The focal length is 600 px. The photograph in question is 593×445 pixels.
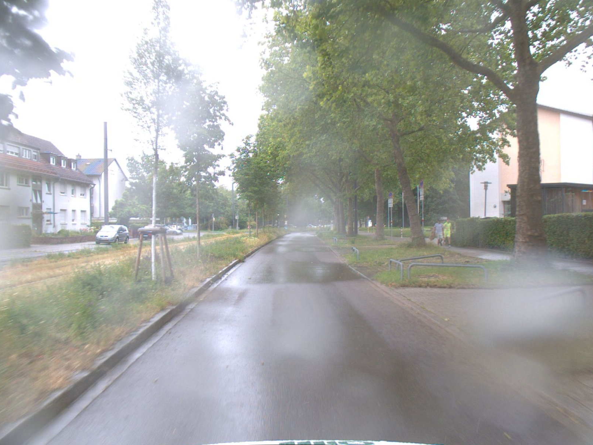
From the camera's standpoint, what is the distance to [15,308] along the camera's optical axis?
7.98 metres

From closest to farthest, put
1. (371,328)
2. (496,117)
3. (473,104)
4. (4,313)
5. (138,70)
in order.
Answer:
(4,313), (371,328), (138,70), (473,104), (496,117)

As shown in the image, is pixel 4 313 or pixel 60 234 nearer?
pixel 4 313

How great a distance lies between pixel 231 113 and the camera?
20180mm

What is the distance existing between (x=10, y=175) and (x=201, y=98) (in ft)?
128

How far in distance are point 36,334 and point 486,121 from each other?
24.1 meters

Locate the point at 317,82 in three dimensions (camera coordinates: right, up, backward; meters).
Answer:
(0.57, 3.61, -16.21)

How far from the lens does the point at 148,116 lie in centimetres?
1365

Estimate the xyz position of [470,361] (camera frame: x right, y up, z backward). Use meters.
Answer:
(1.97, -1.49, -6.77)

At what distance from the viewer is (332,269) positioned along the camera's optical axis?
2064cm

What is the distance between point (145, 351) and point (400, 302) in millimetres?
6178

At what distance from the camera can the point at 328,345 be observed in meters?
7.63

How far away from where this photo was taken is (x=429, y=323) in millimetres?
9394

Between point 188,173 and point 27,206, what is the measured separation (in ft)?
131

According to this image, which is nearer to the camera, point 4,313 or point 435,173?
point 4,313

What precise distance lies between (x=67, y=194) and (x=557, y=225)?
54.4 meters

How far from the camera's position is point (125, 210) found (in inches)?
2913

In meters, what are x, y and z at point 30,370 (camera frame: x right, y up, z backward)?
(-2.50, -1.33, -5.63)

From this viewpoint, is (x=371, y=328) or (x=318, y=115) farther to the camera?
(x=318, y=115)

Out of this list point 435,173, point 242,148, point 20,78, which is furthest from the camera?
point 242,148

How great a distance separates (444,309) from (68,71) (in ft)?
23.5

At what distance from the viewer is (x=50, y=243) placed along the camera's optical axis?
4872 centimetres

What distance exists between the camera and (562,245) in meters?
21.0
